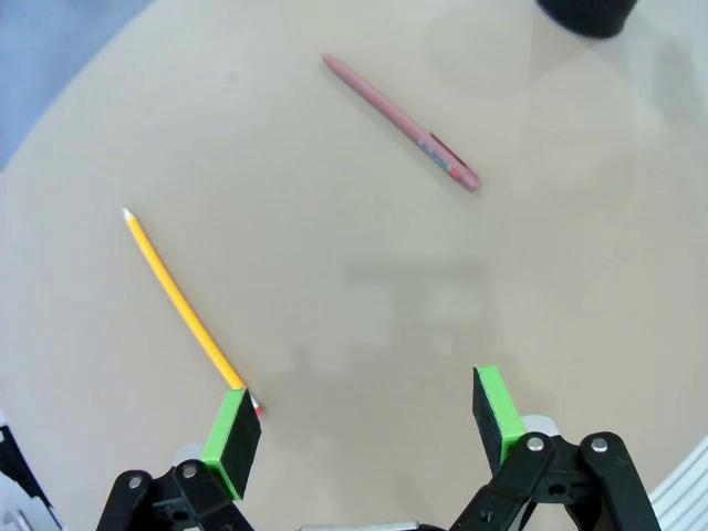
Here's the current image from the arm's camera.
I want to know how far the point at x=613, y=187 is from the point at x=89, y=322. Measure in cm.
It comes to 40.7 centimeters.
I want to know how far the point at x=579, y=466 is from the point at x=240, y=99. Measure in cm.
It comes to 29.6 centimeters.
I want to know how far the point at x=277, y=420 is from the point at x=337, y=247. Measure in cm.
It comes to 12.0 centimeters.
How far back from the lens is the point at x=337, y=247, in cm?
Approximately 25.1 centimeters.
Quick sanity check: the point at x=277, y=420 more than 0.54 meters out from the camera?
No.
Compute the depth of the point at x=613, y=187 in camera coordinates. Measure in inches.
I'd estimate 8.9 inches.
